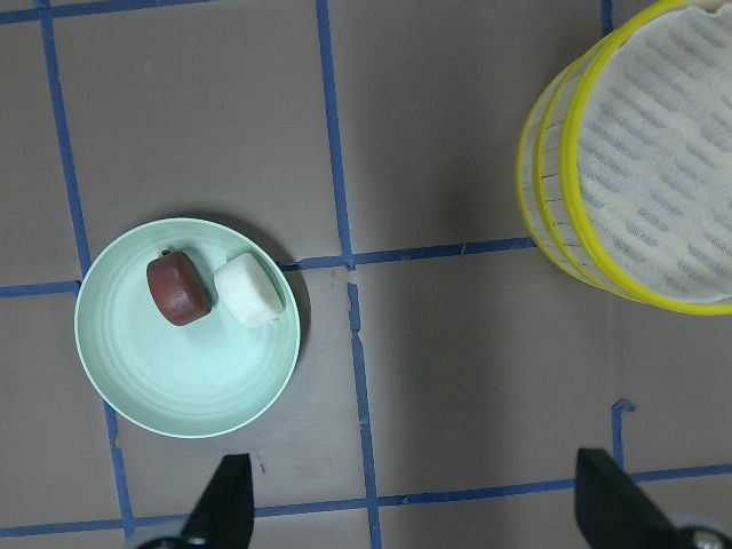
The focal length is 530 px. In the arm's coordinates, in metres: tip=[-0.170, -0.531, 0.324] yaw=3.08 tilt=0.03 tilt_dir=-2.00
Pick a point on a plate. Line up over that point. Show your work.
Plate: pixel (195, 388)
Going straight down, the gripper lands at: (381, 307)
Gap right in the image ≈ -0.177 m
Gap up in the image ≈ -0.072 m
Image right, in the arm's axes = (cos(yaw), sin(yaw)) = (cos(3.08), sin(3.08)) = (-0.998, 0.062)
Image up, in the arm's axes = (-sin(yaw), cos(yaw)) = (-0.062, -0.998)
Move = gap right × image right + gap up × image up = -0.177 × (-0.998, 0.062) + (-0.072) × (-0.062, -0.998) = (0.181, 0.061) m
New position = tip + move = (-0.170, -0.531) + (0.181, 0.061) = (0.011, -0.470) m
Length of the move = √(0.181² + 0.061²) = 0.191 m
Already lined up (within 0.02 m)? 0.191 ≥ 0.02, so no
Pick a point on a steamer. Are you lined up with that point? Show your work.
Steamer: pixel (548, 206)
Going straight down, the gripper lands at: (381, 307)
Gap right in the image ≈ 0.123 m
Gap up in the image ≈ 0.087 m
Image right, in the arm's axes = (cos(yaw), sin(yaw)) = (cos(3.08), sin(3.08)) = (-0.998, 0.062)
Image up, in the arm's axes = (-sin(yaw), cos(yaw)) = (-0.062, -0.998)
Move = gap right × image right + gap up × image up = 0.123 × (-0.998, 0.062) + 0.087 × (-0.062, -0.998) = (-0.128, -0.079) m
New position = tip + move = (-0.170, -0.531) + (-0.128, -0.079) = (-0.298, -0.610) m
Length of the move = √((-0.128)² + (-0.079)²) = 0.150 m
Lined up (within 0.02 m)? 0.150 ≥ 0.02, so no
